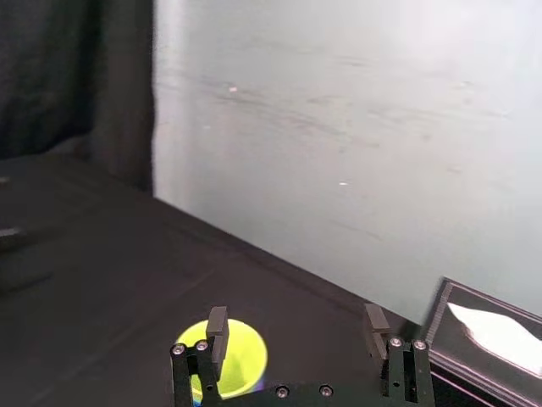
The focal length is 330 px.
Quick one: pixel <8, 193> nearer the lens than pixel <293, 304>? no
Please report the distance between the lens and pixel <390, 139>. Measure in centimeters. approximately 61.9 cm
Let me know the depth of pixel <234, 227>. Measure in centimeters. approximately 93.4 cm
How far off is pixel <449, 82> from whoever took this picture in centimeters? approximately 53.9 cm
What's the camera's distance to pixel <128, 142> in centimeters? approximately 83.9 cm
